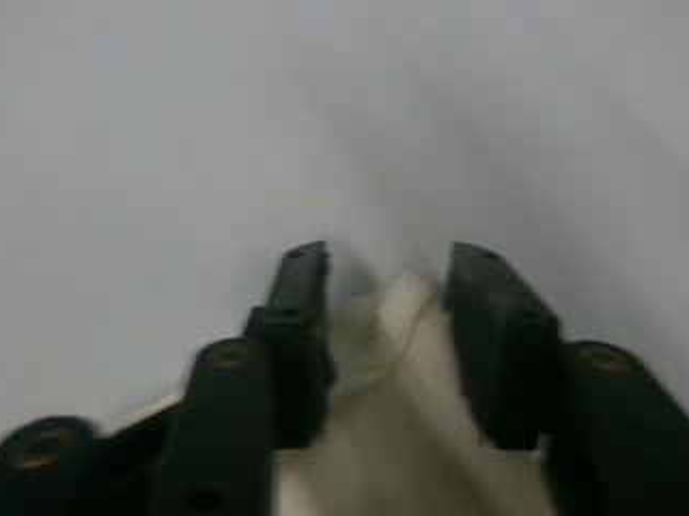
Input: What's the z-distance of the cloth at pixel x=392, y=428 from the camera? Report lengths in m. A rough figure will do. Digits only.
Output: 0.08
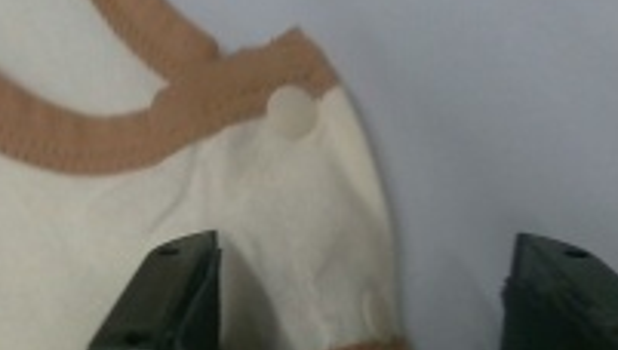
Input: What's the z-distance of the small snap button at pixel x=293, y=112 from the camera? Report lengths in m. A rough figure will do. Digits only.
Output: 0.12
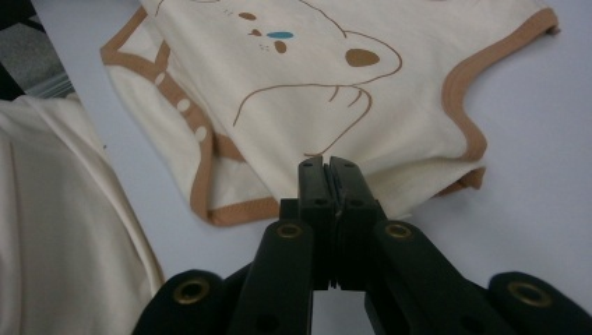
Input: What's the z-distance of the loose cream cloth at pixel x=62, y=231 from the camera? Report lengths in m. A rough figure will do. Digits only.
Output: 0.17
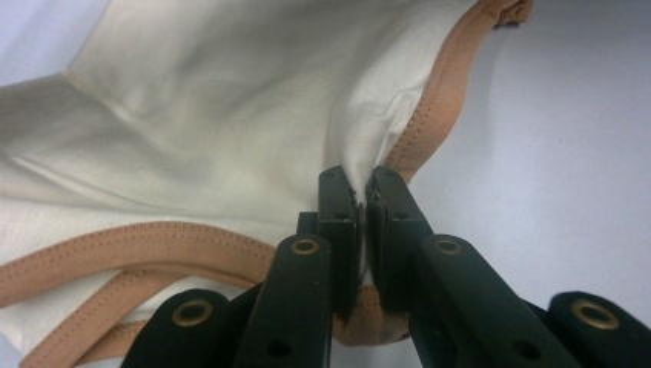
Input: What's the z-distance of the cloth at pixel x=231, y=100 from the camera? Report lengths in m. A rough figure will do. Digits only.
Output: 0.17
